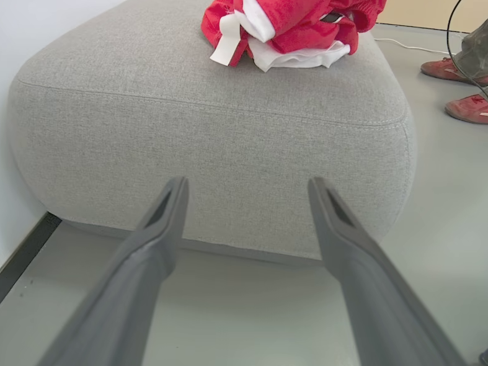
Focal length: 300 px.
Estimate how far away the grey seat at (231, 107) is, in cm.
36.4
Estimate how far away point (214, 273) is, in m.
0.50
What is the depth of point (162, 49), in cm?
37.8
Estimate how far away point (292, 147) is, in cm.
33.1
